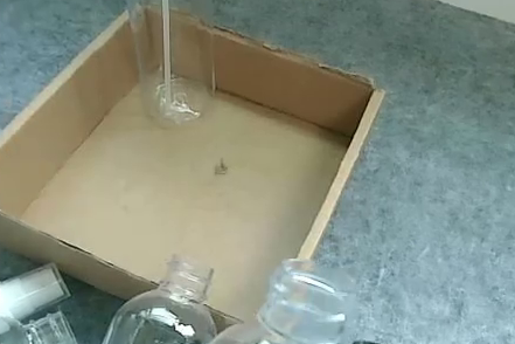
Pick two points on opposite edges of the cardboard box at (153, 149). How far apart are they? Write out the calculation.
Real span ≈ 15.3 cm
Opposite edges: (35, 99), (326, 224)
Span in pixels = √((326 − 35)² + (224 − 99)²) = 317 px
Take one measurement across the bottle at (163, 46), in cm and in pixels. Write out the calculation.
Real span ≈ 4.1 cm
Opposite edges: (135, 48), (211, 44)
Span in pixels = √((211 − 135)² + (48 − 44)²) = 76 px
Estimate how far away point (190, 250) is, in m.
0.268
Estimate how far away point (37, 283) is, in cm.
23.4
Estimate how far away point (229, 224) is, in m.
0.279
